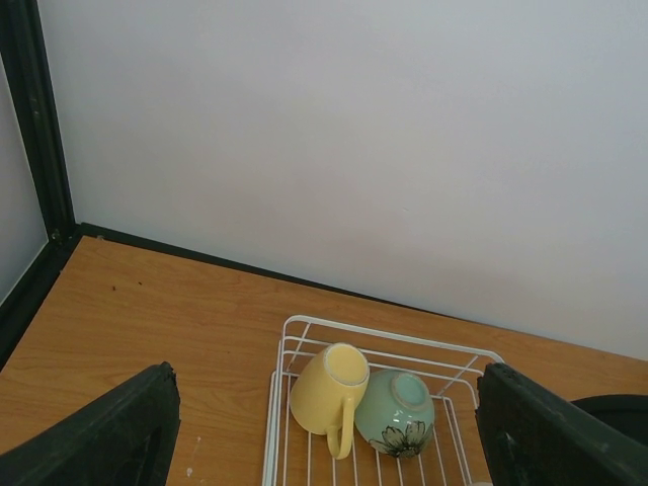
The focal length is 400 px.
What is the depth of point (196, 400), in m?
0.48
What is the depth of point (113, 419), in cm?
6.8
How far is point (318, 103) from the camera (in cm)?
44.6
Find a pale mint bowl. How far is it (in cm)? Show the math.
Location: (395, 412)
Opposite edges: (394, 371), (394, 457)
Apparent span = 457 - 371 = 86 px
Real span: about 10.4 cm
Distance from the camera = focal length * real span / apparent span = 400 * 10.4 / 86 = 48.4 cm
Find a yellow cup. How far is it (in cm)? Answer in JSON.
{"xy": [329, 389], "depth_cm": 44.0}
